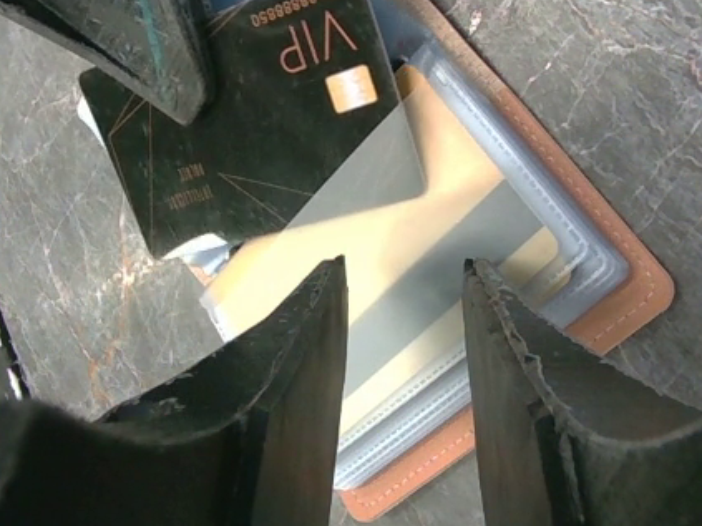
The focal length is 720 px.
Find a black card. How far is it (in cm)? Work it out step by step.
Position in the image: (223, 175)
Endpoints: (215, 21), (296, 211)
Span in the image = √((296 - 215)² + (211 - 21)²) = 207 px
Real span ≈ 4.9 cm
Distance = focal length · real span / span in the image = 720 · 4.9 / 207 = 17.0 cm
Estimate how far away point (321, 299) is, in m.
0.116
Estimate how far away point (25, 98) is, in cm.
25.5
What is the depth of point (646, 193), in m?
0.149
